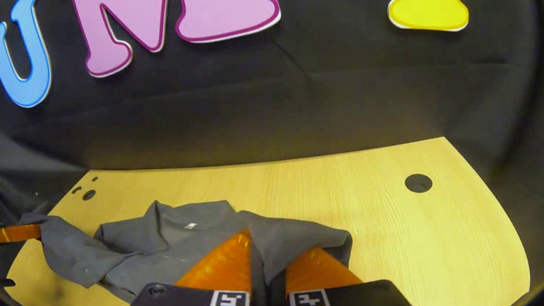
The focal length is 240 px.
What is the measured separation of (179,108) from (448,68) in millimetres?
499

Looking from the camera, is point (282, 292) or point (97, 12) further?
point (97, 12)

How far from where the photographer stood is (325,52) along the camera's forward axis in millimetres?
299

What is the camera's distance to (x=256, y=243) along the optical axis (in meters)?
0.130

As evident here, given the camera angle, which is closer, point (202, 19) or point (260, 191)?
point (202, 19)

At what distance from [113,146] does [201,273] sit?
0.541m

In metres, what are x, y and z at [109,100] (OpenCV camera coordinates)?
(-0.317, -0.108, 0.363)

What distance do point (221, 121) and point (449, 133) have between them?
0.516m

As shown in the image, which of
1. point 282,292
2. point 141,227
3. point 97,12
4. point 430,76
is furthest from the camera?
point 141,227

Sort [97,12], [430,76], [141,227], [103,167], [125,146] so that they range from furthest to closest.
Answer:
1. [103,167]
2. [125,146]
3. [141,227]
4. [430,76]
5. [97,12]

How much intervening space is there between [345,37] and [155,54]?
0.286 m

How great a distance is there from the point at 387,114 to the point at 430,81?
10.9cm

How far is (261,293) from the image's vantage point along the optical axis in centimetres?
8.3

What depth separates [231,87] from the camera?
0.352m

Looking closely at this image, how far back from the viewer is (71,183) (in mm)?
583

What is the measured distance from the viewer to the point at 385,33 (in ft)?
0.874

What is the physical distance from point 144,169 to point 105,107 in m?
0.262

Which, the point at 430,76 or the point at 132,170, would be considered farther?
the point at 132,170

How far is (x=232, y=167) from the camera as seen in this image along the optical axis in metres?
0.542

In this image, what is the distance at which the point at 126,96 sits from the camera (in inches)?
14.15

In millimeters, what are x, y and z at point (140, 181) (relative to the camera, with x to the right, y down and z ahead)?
(-353, 98, 560)

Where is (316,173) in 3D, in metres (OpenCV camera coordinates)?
(0.091, 0.049, 0.473)

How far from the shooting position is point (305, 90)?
35.7 centimetres
